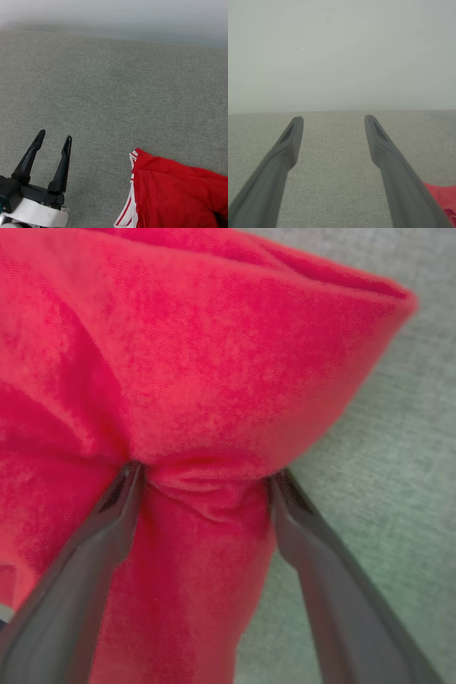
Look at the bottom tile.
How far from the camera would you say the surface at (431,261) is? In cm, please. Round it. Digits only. 7
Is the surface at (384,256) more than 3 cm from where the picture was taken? yes
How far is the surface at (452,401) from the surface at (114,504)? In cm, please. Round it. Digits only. 9
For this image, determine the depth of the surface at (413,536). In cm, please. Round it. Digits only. 9
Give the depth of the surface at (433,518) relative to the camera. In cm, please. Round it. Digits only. 9
